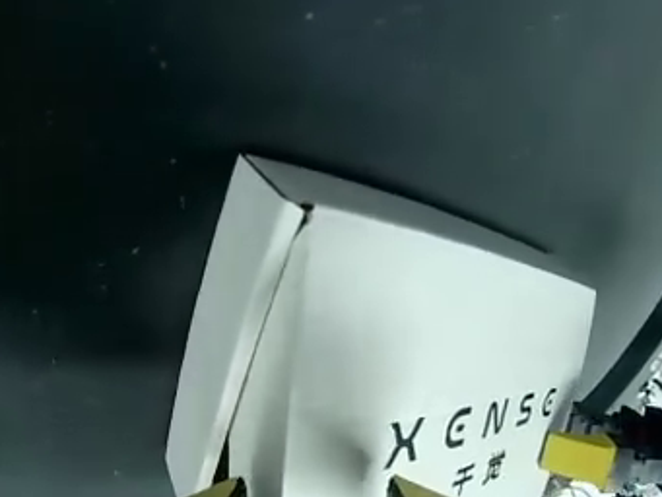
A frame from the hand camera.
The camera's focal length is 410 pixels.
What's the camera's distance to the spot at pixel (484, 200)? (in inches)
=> 6.9in
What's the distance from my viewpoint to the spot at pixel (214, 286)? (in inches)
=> 4.6in
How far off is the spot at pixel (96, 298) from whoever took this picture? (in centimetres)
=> 11.1cm
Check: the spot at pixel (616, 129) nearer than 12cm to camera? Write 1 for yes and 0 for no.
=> 0
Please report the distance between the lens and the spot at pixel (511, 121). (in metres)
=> 0.157m
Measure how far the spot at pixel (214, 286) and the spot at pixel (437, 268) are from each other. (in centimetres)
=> 6.5cm
